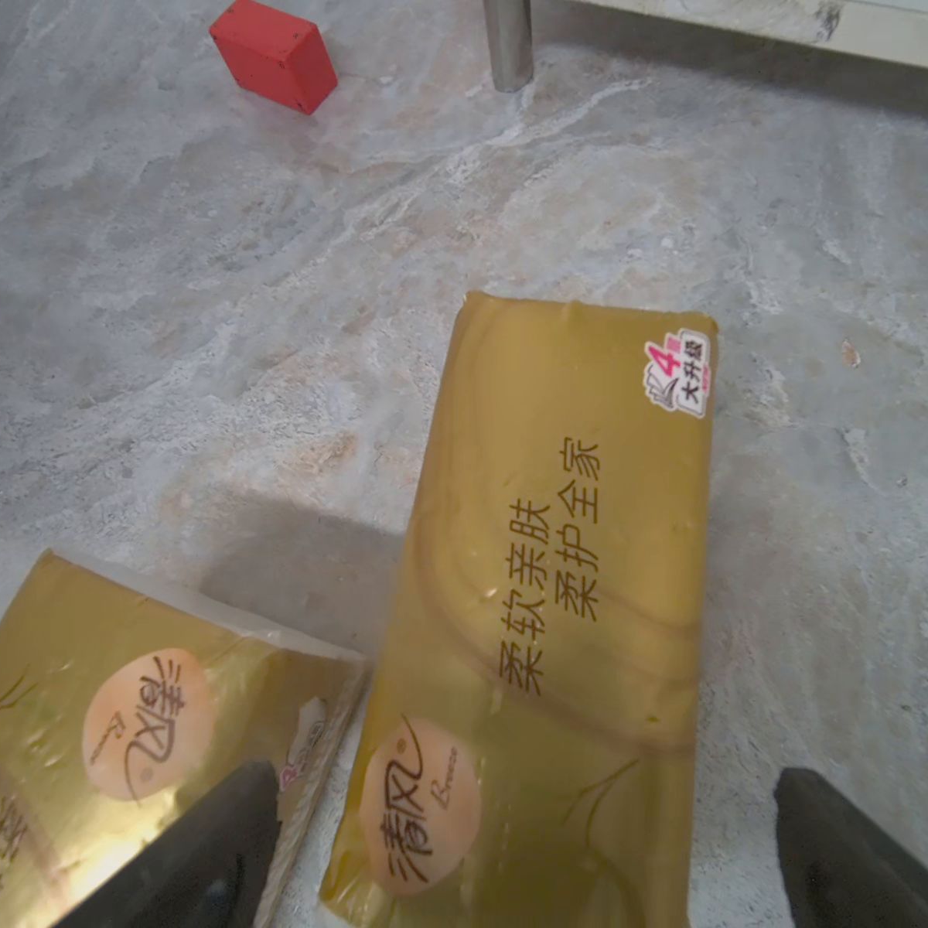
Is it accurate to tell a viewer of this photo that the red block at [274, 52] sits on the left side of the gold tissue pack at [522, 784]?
Yes.

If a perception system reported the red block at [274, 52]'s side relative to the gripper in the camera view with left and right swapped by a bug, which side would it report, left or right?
Right.

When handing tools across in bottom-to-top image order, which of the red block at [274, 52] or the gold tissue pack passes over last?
The red block.

